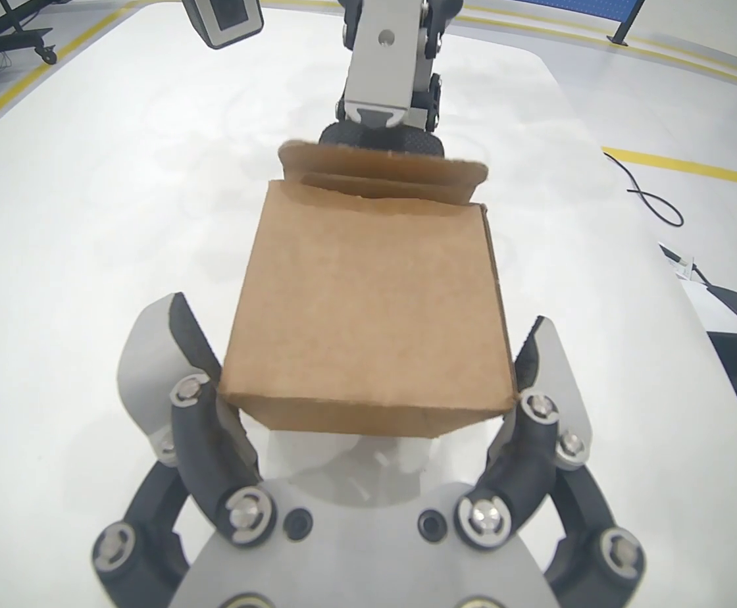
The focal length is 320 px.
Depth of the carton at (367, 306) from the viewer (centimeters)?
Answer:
9 centimeters or so.
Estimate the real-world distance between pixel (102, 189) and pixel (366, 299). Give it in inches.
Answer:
10 inches
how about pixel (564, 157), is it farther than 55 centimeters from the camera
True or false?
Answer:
False
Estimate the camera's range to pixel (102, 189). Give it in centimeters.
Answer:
Around 22 centimeters.
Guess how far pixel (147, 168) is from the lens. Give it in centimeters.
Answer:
23 centimeters, roughly.
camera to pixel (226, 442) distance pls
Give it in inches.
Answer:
Roughly 3 inches.
